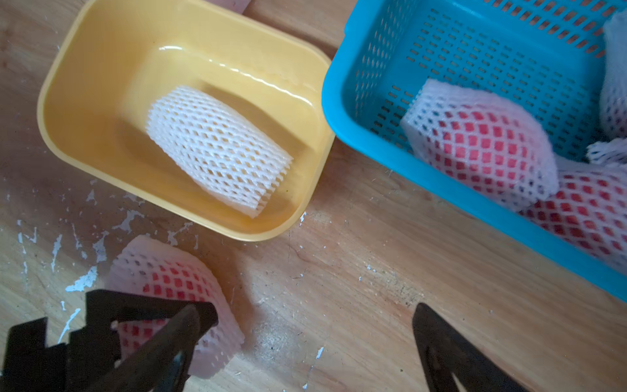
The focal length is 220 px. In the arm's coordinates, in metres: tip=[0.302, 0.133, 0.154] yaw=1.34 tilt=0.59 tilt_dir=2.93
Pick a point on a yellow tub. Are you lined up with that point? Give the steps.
Yellow tub: at (68, 129)
Going straight down, the gripper lands at: (309, 260)
Offset right in the picture: about -0.216 m
Offset up in the picture: about 0.112 m
Picture right, in the arm's axes = (cos(yaw), sin(yaw)) = (cos(1.34), sin(1.34)) = (0.229, 0.973)
Picture up, in the arm's axes = (-sin(yaw), cos(yaw)) = (-0.973, 0.229)
Move = offset right * picture right + offset up * picture up = -0.216 * (0.229, 0.973) + 0.112 * (-0.973, 0.229) = (-0.158, -0.185) m
New position = tip + move = (0.302, 0.133) + (-0.158, -0.185) = (0.144, -0.052) m
Distance to move = sqrt((-0.158)^2 + (-0.185)^2) = 0.243 m
Lined up (within 0.02 m)? 0.243 >= 0.02, so no
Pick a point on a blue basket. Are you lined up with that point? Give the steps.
Blue basket: at (407, 160)
Going straight down, the gripper lands at: (309, 260)
Offset right in the picture: about 0.061 m
Offset up in the picture: about 0.074 m
Picture right, in the arm's axes = (cos(yaw), sin(yaw)) = (cos(1.34), sin(1.34)) = (0.229, 0.973)
Picture up, in the arm's axes = (-sin(yaw), cos(yaw)) = (-0.973, 0.229)
Move = offset right * picture right + offset up * picture up = 0.061 * (0.229, 0.973) + 0.074 * (-0.973, 0.229) = (-0.058, 0.076) m
New position = tip + move = (0.302, 0.133) + (-0.058, 0.076) = (0.244, 0.209) m
Distance to move = sqrt((-0.058)^2 + 0.076^2) = 0.096 m
Lined up (within 0.02 m)? 0.096 >= 0.02, so no
